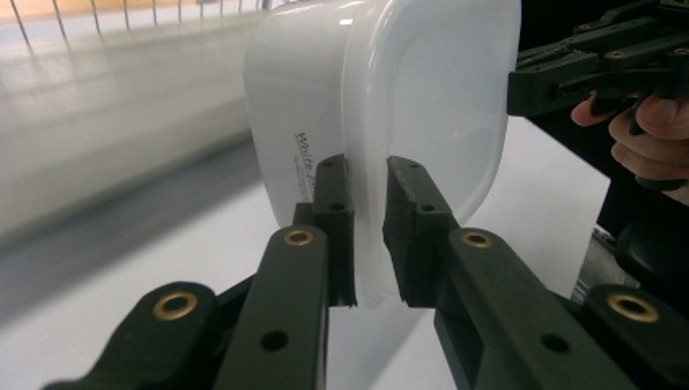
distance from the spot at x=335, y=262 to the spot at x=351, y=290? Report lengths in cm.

0.8 centimeters.

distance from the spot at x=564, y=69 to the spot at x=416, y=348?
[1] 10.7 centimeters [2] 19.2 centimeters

[2] 19.2 centimeters

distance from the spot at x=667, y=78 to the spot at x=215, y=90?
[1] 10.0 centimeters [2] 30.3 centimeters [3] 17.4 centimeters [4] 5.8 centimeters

[2] 30.3 centimeters

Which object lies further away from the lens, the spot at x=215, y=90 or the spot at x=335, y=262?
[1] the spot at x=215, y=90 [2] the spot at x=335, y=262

[1] the spot at x=215, y=90

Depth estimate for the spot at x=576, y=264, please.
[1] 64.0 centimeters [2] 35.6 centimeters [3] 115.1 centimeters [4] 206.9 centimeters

[2] 35.6 centimeters

